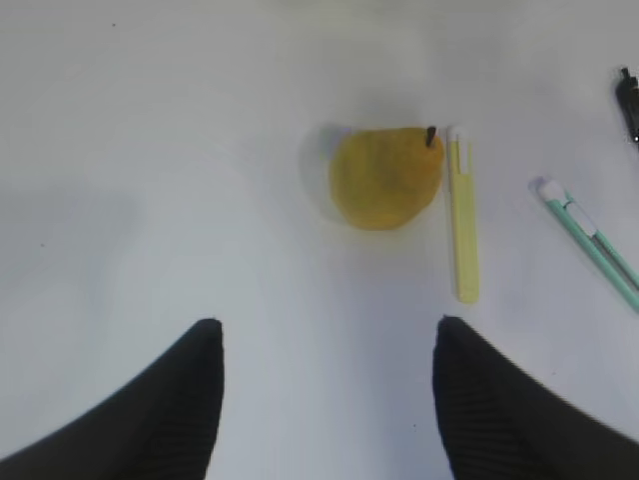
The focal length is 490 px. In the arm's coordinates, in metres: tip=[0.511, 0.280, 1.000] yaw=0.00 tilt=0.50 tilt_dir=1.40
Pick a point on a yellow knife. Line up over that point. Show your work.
Yellow knife: at (461, 214)
Where the gripper would land: (294, 309)
Gap right in the picture ≈ 0.121 m
Gap up in the picture ≈ 0.068 m
Picture right, in the arm's axes = (cos(yaw), sin(yaw)) = (cos(0.00), sin(0.00)) = (1.000, 0.000)
Picture up, in the arm's axes = (-sin(yaw), cos(yaw)) = (0.000, 1.000)
Move = gap right · picture right + gap up · picture up = 0.121 · (1.000, 0.000) + 0.068 · (0.000, 1.000) = (0.121, 0.068) m
Goal = tip + move = (0.511, 0.280) + (0.121, 0.068) = (0.632, 0.348) m
Distance to move = √(0.121² + 0.068²) = 0.139 m
Already lined up (within 0.02 m)? 0.139 ≥ 0.02, so no
